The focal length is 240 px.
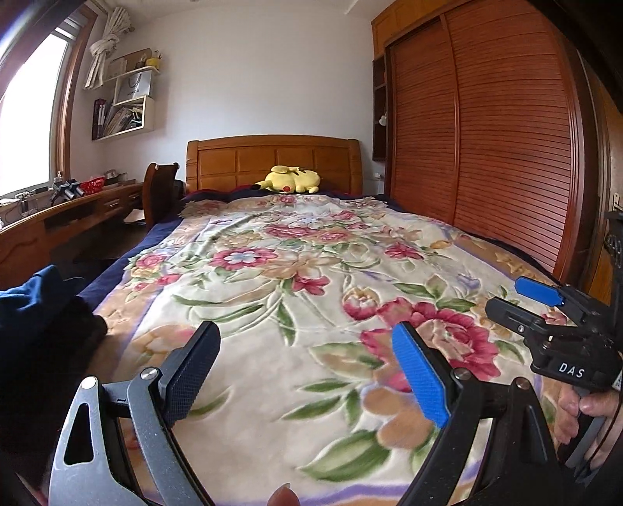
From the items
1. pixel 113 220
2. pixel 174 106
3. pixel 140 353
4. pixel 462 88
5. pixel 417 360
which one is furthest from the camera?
pixel 174 106

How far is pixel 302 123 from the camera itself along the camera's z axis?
1.749 meters

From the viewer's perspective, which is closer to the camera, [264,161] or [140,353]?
[140,353]

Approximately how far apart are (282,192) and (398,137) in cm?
93.3

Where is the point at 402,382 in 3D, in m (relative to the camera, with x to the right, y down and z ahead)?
(0.134, 0.166, 0.282)

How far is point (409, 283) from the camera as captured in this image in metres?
0.561

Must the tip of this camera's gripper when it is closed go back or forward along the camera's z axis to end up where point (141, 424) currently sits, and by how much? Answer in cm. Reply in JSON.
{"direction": "back", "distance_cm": 8.5}

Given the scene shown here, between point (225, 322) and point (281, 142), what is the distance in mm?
1669

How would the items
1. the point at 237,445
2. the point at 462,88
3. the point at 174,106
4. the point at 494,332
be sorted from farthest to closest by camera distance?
the point at 174,106 → the point at 462,88 → the point at 494,332 → the point at 237,445

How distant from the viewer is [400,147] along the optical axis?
1.473 m

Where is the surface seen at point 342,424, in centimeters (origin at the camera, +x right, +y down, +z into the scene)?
(4.4, 19.0, 23.2)

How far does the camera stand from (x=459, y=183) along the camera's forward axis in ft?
3.267

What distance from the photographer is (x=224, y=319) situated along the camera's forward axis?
1.376 ft

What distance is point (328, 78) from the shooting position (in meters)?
1.629

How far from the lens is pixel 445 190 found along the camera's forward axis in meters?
1.108

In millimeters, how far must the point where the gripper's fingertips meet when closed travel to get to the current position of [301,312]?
326

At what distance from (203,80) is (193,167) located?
2.584ft

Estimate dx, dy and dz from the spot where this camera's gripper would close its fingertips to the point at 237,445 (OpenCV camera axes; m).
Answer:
(-0.073, 0.165, 0.067)

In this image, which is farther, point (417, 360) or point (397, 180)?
point (397, 180)

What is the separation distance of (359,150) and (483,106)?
124.2cm

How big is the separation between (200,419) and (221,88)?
2108 mm

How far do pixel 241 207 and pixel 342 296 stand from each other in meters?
1.067

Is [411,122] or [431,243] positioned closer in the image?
[431,243]

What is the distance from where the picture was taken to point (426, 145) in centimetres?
119.6

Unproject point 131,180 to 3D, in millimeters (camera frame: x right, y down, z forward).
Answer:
(-1463, -691, 1563)

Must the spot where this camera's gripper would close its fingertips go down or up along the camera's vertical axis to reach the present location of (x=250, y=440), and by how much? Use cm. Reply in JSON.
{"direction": "down", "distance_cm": 16.1}

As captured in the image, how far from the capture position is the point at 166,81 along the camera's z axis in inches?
52.39
